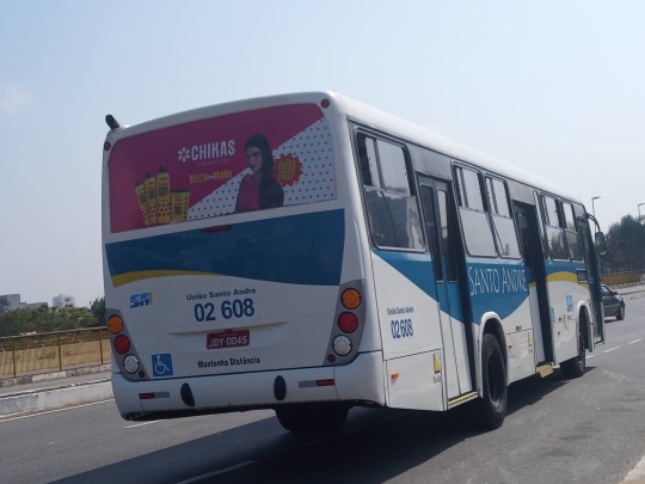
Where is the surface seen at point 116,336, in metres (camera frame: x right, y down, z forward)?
(-1.99, 0.91, 9.02)

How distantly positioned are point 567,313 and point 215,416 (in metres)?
6.15

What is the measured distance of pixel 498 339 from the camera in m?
11.6

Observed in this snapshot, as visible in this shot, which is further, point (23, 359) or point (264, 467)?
point (23, 359)

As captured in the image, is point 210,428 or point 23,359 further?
point 23,359

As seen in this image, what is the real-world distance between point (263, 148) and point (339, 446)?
415 cm

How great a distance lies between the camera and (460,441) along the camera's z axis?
1068 cm

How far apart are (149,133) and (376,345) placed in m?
3.10

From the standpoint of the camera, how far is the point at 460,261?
10537 millimetres

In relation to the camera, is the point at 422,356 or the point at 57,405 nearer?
the point at 422,356

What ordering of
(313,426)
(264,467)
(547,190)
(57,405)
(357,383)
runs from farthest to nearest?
(57,405) → (547,190) → (313,426) → (264,467) → (357,383)

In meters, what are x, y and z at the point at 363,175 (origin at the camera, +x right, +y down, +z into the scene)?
(0.37, -0.61, 8.51)

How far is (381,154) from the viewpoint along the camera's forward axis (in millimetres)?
9052

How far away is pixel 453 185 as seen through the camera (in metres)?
10.8

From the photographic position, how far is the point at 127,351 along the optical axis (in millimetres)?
8923

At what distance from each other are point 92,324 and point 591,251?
138ft

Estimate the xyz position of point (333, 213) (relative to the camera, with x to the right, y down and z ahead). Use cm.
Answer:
(10, -25, 816)

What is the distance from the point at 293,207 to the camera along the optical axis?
27.4 feet

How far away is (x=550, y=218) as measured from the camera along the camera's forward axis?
15560mm

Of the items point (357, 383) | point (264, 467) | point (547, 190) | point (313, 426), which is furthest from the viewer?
point (547, 190)

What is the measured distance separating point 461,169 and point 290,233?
3723mm

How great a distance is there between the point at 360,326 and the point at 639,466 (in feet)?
9.62

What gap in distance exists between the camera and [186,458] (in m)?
11.1
